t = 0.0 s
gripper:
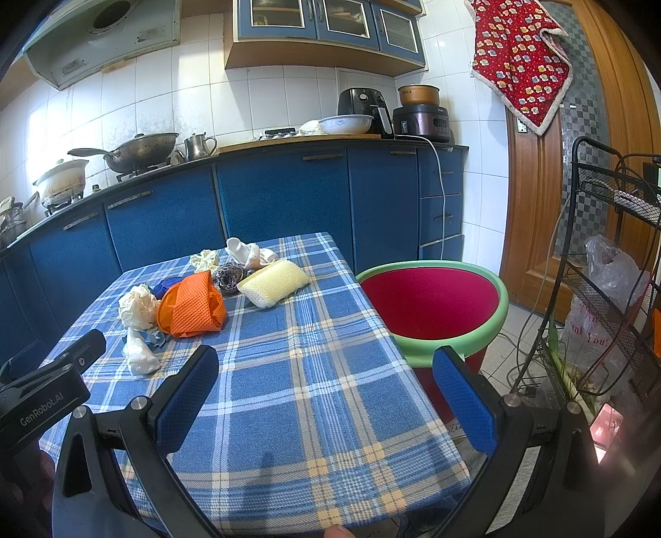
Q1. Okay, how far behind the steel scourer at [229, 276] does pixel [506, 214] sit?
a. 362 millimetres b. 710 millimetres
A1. b

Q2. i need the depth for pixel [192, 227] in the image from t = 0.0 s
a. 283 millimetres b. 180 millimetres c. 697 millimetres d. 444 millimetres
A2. c

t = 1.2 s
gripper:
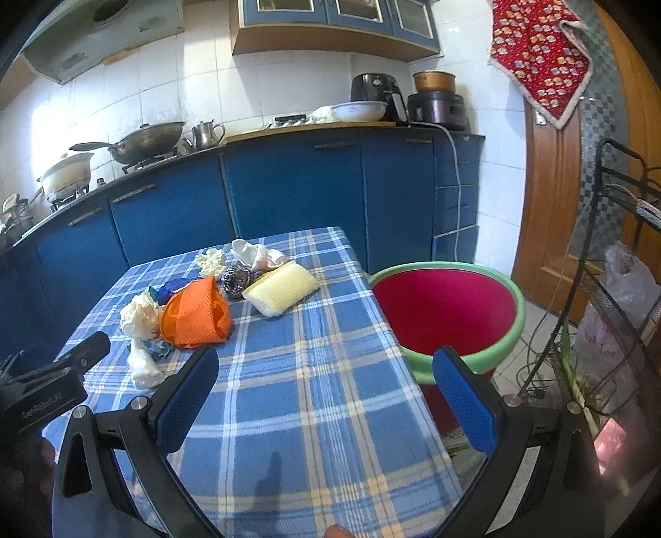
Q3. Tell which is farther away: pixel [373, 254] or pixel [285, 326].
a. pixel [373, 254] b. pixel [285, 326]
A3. a

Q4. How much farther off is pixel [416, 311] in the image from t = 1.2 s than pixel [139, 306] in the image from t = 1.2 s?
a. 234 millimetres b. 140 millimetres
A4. a

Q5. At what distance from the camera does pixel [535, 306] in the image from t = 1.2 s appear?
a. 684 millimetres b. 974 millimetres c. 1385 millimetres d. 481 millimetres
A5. b

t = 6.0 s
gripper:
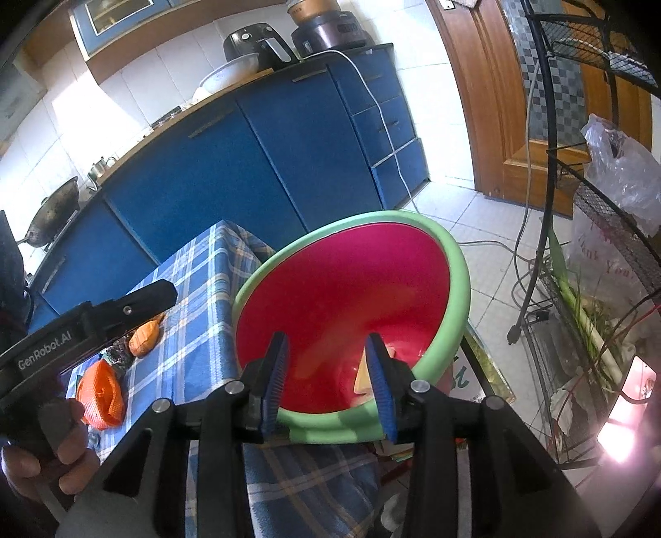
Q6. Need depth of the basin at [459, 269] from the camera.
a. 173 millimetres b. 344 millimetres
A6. a

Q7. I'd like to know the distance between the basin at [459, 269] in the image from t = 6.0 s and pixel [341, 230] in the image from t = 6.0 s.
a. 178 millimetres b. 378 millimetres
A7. a

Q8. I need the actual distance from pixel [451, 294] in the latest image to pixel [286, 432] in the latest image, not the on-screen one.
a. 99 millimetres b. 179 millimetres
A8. b

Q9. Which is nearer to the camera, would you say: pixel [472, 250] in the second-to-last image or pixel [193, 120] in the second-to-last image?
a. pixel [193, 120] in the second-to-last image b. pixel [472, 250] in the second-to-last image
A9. a

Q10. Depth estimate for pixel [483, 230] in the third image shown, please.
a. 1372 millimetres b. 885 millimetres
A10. b

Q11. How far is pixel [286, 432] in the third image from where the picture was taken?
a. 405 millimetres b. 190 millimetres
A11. b

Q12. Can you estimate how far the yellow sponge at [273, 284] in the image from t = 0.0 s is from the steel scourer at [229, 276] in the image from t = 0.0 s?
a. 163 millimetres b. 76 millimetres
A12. b

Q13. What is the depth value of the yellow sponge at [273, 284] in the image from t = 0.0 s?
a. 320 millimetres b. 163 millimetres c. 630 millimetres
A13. a

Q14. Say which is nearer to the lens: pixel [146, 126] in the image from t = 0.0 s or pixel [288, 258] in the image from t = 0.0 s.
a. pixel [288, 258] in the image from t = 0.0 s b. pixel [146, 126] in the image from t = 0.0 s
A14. a

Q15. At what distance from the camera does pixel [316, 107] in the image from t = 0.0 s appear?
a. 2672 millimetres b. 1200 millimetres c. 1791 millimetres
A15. b

